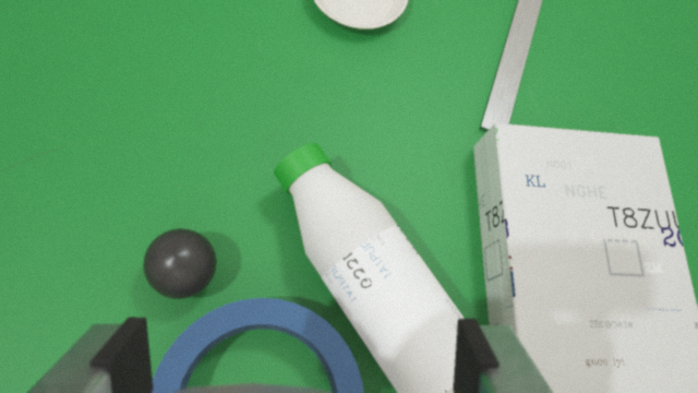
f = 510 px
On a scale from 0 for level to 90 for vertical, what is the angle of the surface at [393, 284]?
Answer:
6 deg
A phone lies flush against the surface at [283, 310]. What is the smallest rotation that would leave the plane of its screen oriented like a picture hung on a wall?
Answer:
90 deg
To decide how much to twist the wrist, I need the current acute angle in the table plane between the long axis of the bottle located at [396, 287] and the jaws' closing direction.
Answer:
55 deg
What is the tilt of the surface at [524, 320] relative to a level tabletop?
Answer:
0 deg
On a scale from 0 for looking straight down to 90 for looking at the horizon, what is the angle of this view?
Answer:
22 deg
